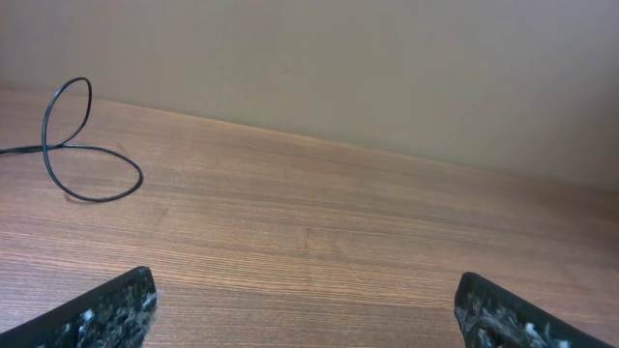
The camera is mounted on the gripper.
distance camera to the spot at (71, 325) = 6.2cm
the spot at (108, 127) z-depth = 48.2cm
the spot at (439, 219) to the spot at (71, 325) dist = 48.3cm
